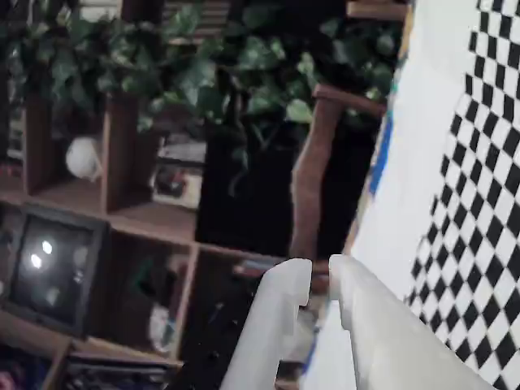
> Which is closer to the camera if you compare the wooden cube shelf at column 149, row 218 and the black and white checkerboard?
black and white checkerboard
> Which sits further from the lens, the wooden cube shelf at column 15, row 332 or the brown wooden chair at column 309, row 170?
wooden cube shelf
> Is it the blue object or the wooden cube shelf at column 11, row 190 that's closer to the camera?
blue object
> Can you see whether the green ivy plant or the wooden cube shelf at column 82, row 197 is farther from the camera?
wooden cube shelf
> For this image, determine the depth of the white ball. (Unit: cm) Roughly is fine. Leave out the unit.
156
